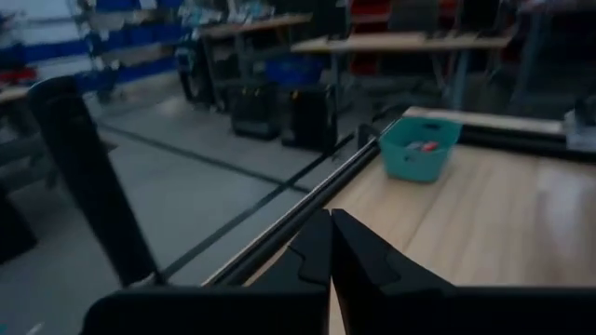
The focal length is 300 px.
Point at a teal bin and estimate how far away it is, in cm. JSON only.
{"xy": [414, 166], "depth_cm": 46.2}
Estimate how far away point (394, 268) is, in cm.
6.3
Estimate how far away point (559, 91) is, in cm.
241.8
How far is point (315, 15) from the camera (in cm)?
370.4
